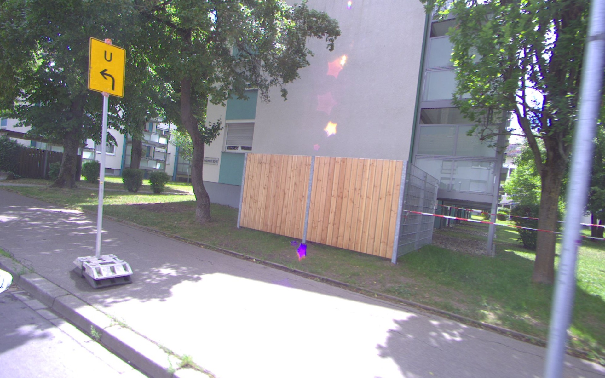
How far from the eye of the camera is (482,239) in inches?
515

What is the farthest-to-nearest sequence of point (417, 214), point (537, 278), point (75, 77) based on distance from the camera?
1. point (75, 77)
2. point (417, 214)
3. point (537, 278)

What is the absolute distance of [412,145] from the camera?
9.77 metres

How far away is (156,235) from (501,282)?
6817 millimetres

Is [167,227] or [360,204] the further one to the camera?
[167,227]

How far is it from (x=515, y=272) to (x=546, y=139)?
251 centimetres

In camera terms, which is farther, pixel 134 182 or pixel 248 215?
pixel 134 182

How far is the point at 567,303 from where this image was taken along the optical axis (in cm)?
472

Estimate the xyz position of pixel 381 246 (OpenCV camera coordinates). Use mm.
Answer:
(1536, 929, 6171)

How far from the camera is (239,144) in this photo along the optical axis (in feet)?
45.1

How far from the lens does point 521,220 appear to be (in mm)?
12210

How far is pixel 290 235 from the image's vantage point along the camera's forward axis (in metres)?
7.35

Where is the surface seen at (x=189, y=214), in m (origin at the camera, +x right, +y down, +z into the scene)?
(-3.73, 0.53, 10.16)

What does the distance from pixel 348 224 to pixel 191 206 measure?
8.01 m

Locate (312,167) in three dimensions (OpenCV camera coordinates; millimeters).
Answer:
(195, -654, 7073)

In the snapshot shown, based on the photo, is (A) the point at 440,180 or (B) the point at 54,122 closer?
(A) the point at 440,180

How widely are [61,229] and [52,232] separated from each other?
12.6 inches

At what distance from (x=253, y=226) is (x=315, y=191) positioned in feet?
6.58

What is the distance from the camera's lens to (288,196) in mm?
7416

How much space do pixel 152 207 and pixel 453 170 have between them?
10.1 m

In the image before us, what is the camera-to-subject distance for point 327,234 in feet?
22.4

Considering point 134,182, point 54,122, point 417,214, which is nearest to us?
point 417,214

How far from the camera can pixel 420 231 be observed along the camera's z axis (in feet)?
24.7
